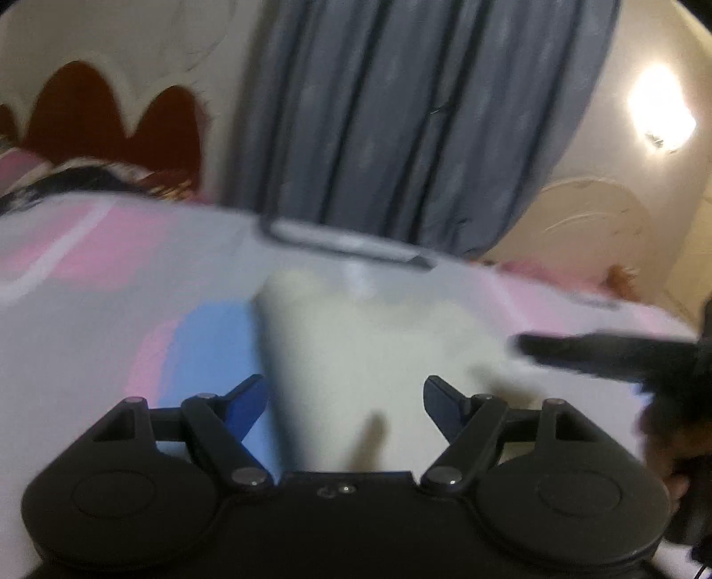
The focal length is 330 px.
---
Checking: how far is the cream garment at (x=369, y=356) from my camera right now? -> Roughly 217 mm.
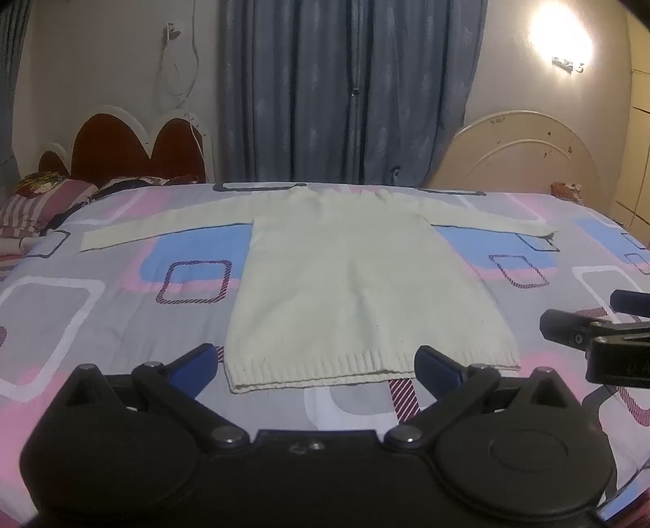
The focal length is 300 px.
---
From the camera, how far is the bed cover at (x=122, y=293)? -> That's 397 mm.
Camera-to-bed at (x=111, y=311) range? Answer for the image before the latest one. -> Around 211 mm.
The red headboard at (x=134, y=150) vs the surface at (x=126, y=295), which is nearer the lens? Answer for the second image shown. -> It's the surface at (x=126, y=295).
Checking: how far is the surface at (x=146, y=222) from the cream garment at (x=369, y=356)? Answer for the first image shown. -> roughly 300 mm
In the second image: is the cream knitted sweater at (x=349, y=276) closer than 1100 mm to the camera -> yes
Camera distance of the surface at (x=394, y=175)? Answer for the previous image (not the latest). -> That's 1258 mm.
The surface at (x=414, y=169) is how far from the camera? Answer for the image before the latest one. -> Maybe 1216 mm.
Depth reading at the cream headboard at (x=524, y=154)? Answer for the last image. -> Roughly 1551 mm.
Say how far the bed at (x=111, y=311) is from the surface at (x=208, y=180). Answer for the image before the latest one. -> Just about 1124 mm.
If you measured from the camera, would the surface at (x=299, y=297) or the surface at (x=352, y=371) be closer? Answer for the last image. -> The surface at (x=352, y=371), I think.
